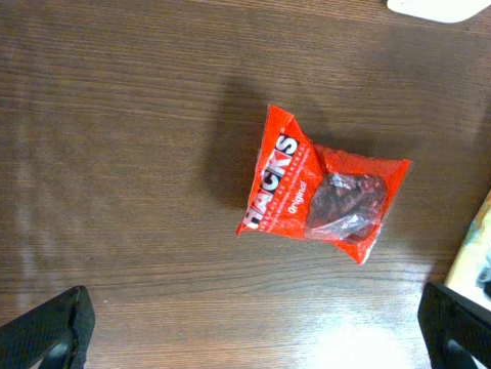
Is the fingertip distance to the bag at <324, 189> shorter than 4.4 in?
Nope.
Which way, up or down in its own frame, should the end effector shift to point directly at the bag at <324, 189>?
Down.
